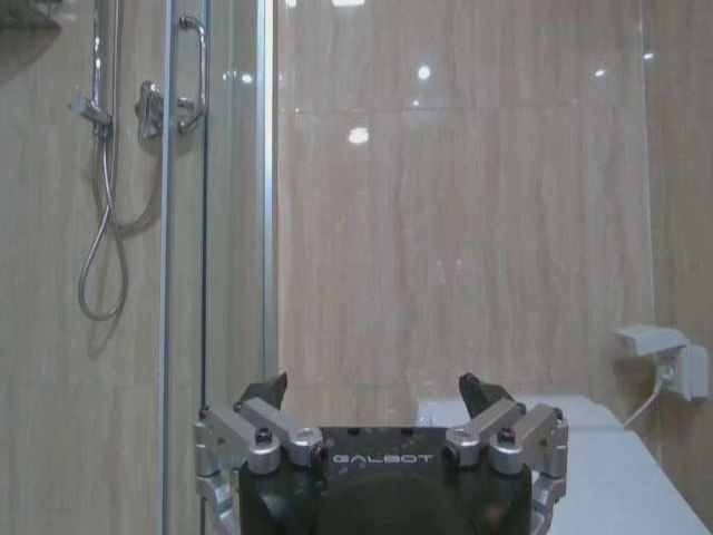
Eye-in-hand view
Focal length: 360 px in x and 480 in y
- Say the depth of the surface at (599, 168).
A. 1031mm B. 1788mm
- A.
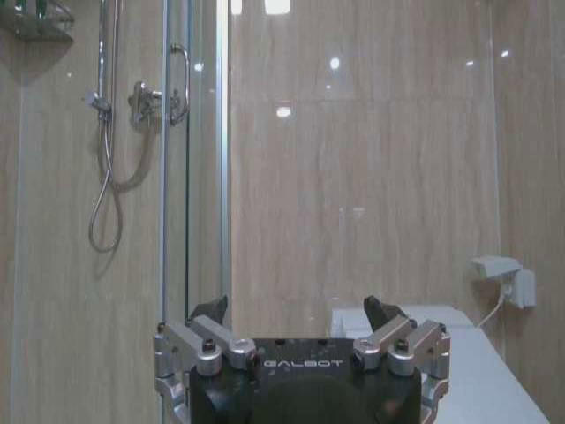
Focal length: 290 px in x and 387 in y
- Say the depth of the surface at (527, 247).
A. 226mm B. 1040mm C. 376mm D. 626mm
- B.
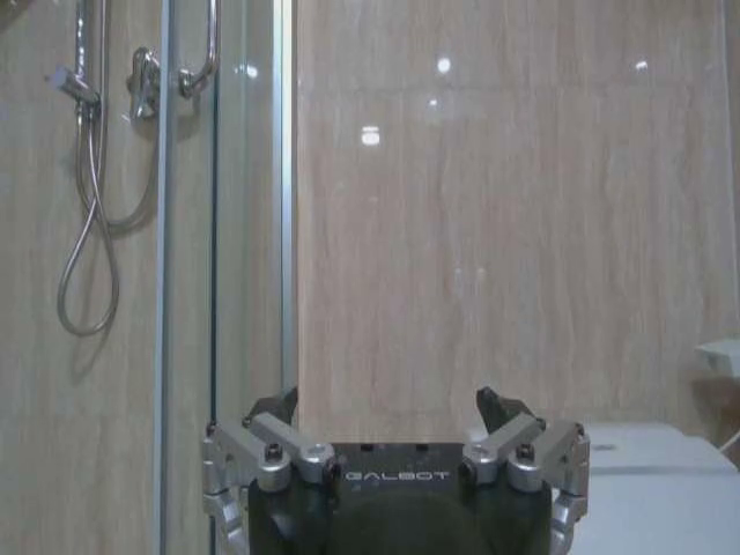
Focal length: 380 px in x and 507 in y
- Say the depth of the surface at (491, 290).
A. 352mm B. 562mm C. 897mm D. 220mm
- C.
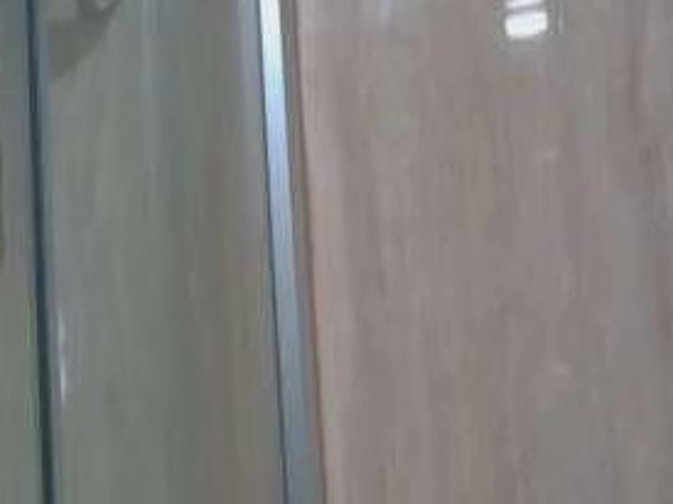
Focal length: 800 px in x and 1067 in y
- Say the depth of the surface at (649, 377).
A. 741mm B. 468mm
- A.
